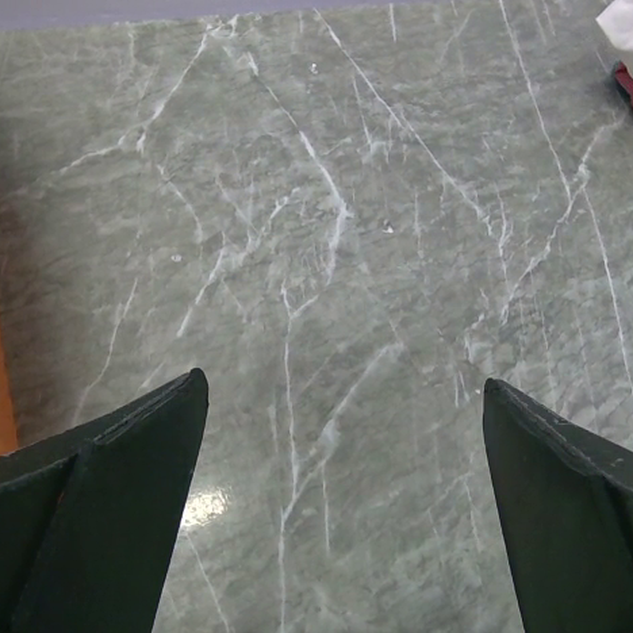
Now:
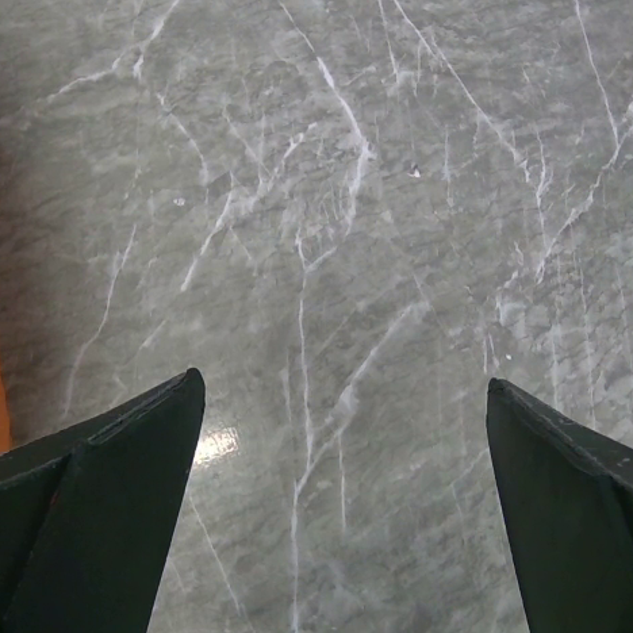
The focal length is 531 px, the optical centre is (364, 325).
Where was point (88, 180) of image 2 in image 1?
[95, 241]
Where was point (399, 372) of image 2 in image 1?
[377, 407]
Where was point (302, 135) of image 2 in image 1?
[286, 198]
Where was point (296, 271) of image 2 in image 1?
[282, 317]
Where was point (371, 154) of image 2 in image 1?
[348, 214]
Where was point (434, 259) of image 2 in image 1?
[407, 304]
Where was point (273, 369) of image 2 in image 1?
[261, 406]
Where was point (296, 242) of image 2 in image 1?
[282, 292]
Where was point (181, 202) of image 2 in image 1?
[178, 258]
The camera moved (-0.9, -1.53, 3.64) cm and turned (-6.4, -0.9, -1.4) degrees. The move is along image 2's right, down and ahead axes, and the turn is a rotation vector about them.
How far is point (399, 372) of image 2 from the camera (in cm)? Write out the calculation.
In image 1: (377, 407)
Lens distortion: small
Without the rotation = (377, 407) rotated by (6.4, 0.9, 1.4) degrees = (384, 347)
Disparity in y = 347 - 372 = -25 px
Pixels from centre = 347 - 325 = 22 px
Depth = (focal length · move down - pixels from centre · move ahead) / disparity = (531 · (-1.53) - 22 · 3.64) / (-25) = (-812.43 - 80.08) / (-25) = -892.51 / (-25) = 35.7 cm
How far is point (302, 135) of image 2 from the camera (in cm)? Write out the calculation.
In image 1: (286, 198)
Lens distortion: small
Without the rotation = (286, 198) rotated by (6.4, 0.9, 1.4) degrees = (296, 132)
Disparity in x = 296 - 302 = -6 px, too small to triangulate
Depth ≈ 40.5 cm
